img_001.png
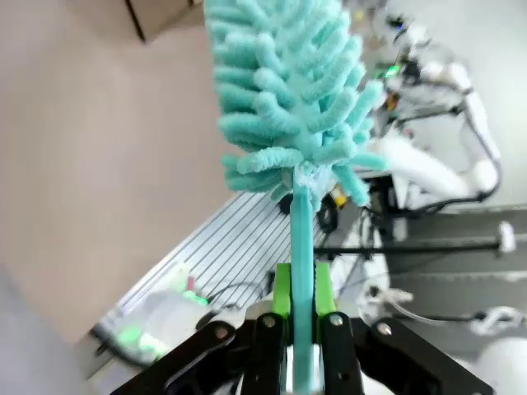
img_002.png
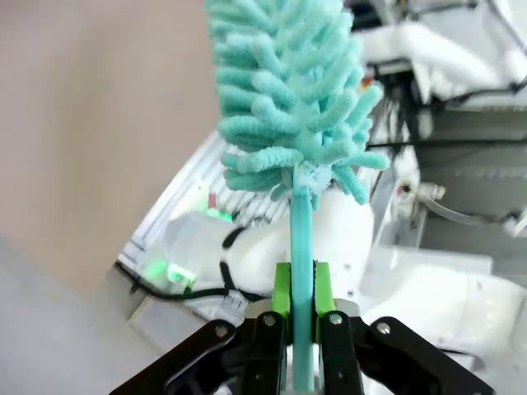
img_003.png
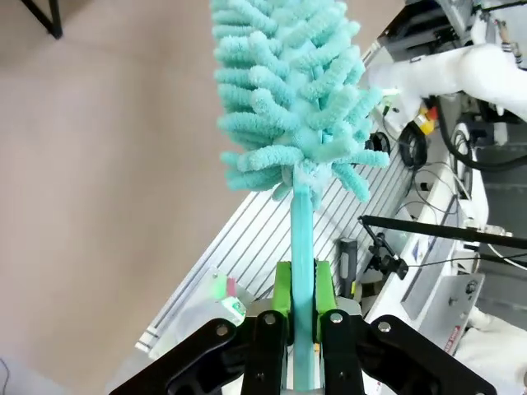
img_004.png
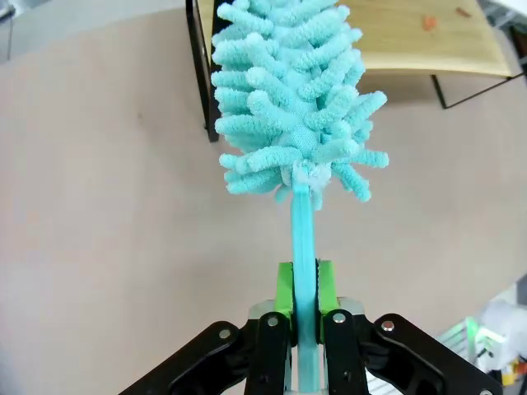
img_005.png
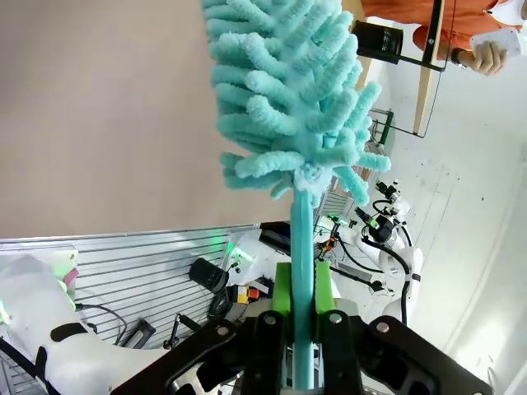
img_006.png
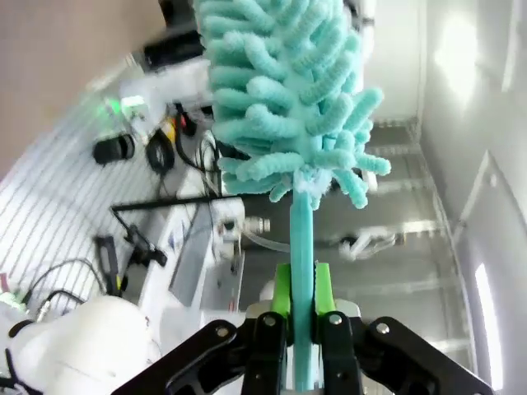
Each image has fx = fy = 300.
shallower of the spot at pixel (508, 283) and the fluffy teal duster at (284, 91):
fluffy teal duster at (284, 91)
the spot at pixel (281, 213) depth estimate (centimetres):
325.9
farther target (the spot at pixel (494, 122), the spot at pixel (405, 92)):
spot at pixel (405, 92)
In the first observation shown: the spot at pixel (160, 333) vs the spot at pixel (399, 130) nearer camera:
spot at pixel (160, 333)
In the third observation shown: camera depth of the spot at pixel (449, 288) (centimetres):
87.4
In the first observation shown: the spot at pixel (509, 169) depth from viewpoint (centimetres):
293.6
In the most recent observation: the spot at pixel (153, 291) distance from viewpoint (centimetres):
81.6
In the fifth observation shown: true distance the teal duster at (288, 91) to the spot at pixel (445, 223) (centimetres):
372.2
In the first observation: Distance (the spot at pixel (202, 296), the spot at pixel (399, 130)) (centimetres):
236.4
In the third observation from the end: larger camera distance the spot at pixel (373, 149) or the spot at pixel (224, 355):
spot at pixel (373, 149)
